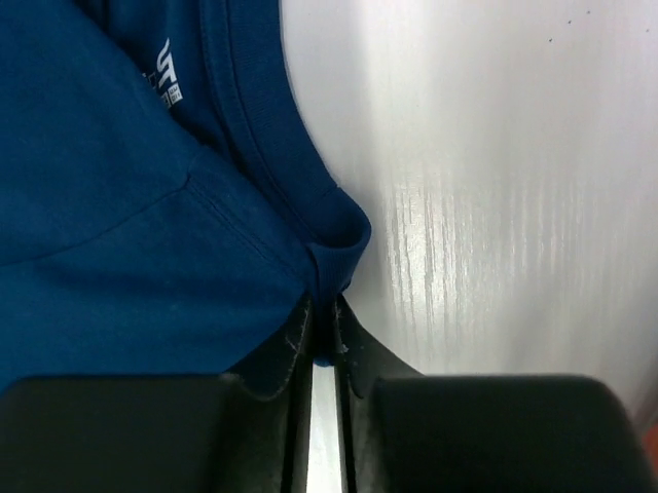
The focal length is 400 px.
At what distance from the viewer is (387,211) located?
0.145 metres

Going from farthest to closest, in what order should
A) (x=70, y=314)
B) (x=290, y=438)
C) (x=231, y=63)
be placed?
(x=70, y=314) → (x=231, y=63) → (x=290, y=438)

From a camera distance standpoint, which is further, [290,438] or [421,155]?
[421,155]

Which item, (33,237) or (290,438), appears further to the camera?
(33,237)

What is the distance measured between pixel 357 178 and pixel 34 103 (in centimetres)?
11.5

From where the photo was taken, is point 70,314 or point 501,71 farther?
point 70,314

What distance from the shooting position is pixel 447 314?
0.499 ft

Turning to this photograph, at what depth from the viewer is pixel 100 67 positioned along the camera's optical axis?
13.2 cm

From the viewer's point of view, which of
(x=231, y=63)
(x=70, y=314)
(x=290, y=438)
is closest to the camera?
(x=290, y=438)

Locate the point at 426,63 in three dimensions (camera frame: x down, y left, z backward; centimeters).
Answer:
(-6.3, -3.4, -13.5)

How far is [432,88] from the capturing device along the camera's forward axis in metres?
0.137

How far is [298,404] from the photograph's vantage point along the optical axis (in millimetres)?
93

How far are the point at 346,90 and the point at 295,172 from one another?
0.108ft

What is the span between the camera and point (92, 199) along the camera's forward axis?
0.145 meters

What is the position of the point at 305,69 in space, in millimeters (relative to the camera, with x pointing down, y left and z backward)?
(-61, 7, -137)

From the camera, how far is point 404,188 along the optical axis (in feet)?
0.471

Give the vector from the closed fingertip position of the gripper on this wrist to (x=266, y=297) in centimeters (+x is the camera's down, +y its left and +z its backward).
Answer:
(-0.2, 2.0, 0.0)

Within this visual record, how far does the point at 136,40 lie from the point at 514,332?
0.557 ft

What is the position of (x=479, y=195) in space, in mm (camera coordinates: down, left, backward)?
(-19, -54, -143)

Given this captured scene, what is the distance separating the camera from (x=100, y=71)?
13.3cm

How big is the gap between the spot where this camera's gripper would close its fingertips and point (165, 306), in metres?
0.060

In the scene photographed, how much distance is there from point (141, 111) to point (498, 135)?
4.84 inches

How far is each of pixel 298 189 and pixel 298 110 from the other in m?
0.027

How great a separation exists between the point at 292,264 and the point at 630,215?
0.402 feet

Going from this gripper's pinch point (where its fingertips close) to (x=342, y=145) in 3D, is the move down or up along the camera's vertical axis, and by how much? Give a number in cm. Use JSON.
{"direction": "up", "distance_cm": 5.7}

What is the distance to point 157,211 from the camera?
14.4 centimetres

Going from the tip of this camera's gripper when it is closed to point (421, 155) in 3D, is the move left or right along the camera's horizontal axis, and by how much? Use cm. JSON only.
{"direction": "right", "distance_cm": 3.5}
